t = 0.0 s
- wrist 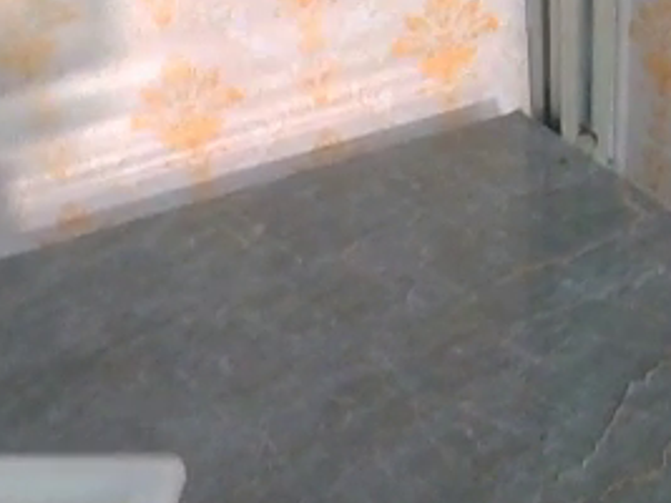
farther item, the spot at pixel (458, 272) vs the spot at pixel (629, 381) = The spot at pixel (458, 272).
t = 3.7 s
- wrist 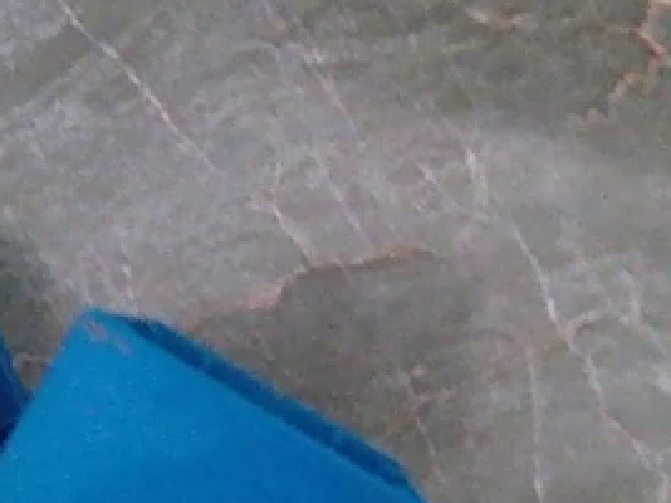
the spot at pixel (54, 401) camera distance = 7.4 centimeters.
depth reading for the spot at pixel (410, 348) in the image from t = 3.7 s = 10.7 centimeters.
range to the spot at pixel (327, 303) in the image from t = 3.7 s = 10.7 centimeters.
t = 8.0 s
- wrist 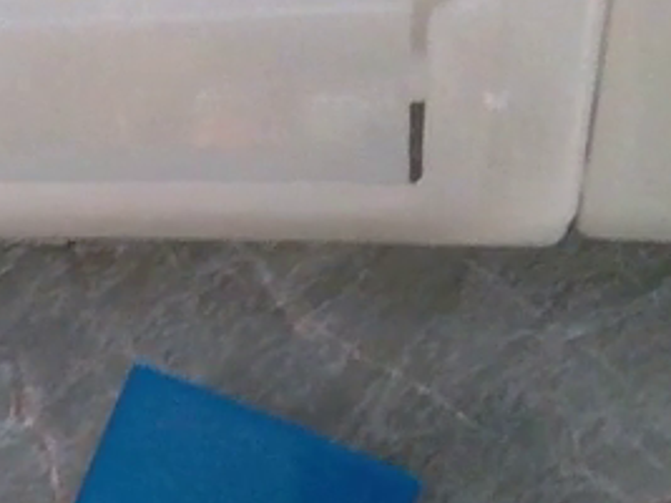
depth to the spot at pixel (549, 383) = 12.7 centimeters.
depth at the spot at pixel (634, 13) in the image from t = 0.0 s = 51.5 centimeters.
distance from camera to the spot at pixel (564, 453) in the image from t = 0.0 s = 31.3 centimeters.
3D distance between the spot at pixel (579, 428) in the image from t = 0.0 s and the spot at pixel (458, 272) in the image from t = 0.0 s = 10.5 centimeters.
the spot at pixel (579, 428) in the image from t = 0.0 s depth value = 32.1 centimeters.
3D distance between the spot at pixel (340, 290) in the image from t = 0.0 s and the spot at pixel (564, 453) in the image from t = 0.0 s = 12.8 centimeters.
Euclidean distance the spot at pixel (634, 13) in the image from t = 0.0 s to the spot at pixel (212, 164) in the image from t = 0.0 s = 22.4 centimeters.
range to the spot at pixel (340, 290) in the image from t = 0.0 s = 41.0 centimeters.
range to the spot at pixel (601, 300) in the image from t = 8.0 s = 12.9 centimeters.
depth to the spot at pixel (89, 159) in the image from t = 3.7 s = 10.8 centimeters.
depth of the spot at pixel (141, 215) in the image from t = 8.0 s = 10.5 centimeters.
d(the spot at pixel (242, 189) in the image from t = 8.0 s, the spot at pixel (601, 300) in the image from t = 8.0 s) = 5.2 centimeters.
